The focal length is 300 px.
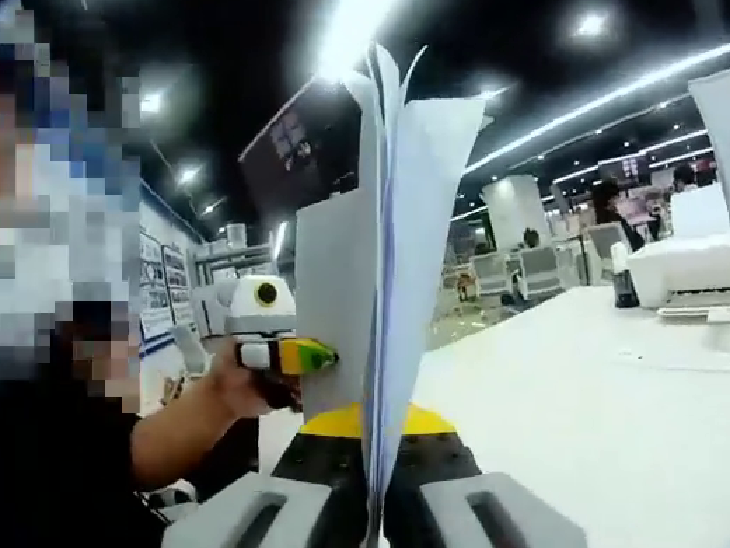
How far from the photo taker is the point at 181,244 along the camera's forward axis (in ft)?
12.53

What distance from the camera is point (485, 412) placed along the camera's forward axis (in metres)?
0.39

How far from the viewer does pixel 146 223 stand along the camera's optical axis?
2653 mm

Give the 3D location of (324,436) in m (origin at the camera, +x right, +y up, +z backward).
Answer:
(-0.013, -0.051, -0.081)

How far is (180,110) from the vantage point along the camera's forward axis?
6.853 feet

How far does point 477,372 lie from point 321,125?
2.523 feet

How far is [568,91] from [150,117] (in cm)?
480.6

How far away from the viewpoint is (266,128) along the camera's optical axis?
3.030 ft

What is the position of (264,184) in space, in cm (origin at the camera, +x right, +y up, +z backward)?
(-38.6, 34.1, -104.3)

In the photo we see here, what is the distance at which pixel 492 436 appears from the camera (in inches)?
12.56

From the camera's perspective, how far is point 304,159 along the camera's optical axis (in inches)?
34.21

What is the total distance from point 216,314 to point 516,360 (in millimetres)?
4493

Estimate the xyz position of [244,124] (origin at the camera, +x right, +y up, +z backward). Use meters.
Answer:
(-1.293, 1.587, -2.655)

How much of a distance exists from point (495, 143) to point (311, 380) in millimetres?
4908

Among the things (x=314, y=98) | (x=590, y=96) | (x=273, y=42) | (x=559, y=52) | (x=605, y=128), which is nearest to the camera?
(x=314, y=98)

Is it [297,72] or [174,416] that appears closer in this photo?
[174,416]

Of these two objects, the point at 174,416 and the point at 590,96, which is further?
the point at 590,96

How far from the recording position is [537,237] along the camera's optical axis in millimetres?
2801

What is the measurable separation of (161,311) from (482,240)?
503.9 centimetres

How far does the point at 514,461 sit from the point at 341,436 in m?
0.29

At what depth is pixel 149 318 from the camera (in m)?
2.34

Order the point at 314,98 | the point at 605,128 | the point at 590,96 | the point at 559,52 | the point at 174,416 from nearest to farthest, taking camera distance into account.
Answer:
1. the point at 174,416
2. the point at 314,98
3. the point at 559,52
4. the point at 590,96
5. the point at 605,128

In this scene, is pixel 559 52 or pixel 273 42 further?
pixel 559 52
